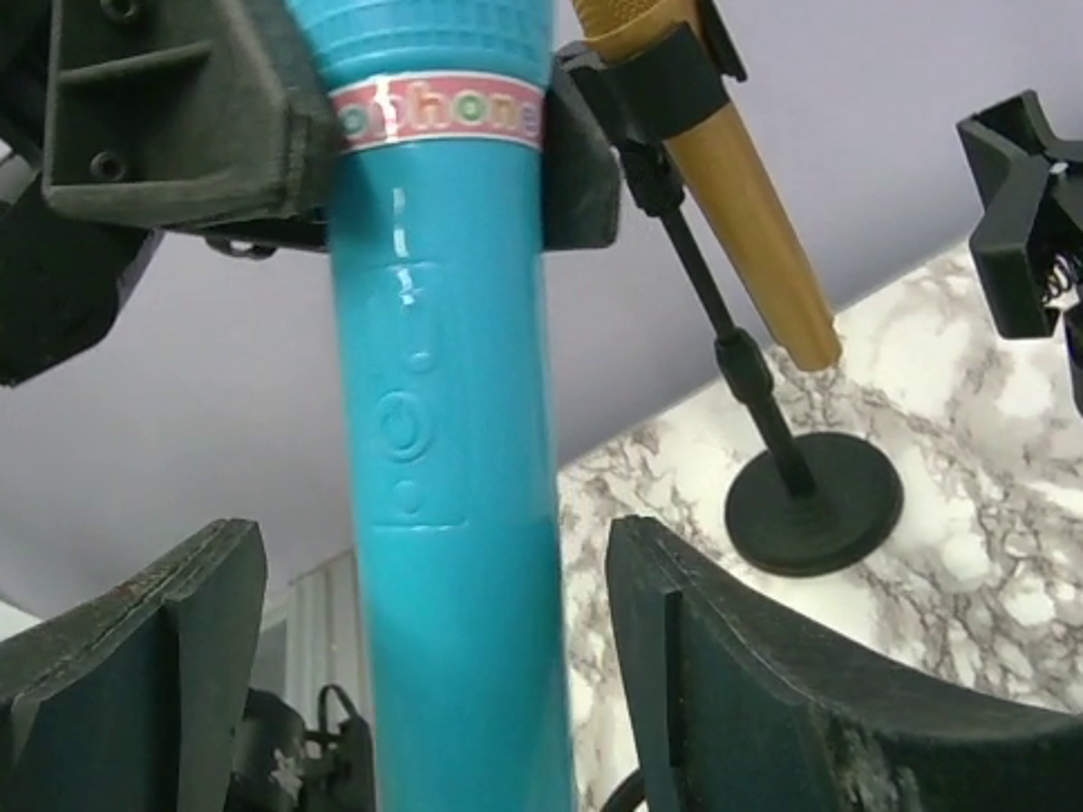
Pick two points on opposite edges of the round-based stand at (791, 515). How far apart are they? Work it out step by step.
Real size ≈ 10.5 cm
Opposite edges: (735, 541), (894, 470)
Size in pixels = sqrt((894 - 735)^2 + (541 - 470)^2) = 174 px
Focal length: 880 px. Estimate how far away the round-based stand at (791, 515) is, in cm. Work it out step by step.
Depth = focal length * real size / size in pixels = 880 * 10.5 / 174 = 53.1 cm
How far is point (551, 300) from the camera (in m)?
0.696
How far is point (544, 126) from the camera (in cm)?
14.1
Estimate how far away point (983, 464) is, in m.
0.520
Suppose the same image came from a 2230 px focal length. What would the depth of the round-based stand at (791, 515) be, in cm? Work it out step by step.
Depth = focal length * real size / size in pixels = 2230 * 10.5 / 174 = 134.6 cm
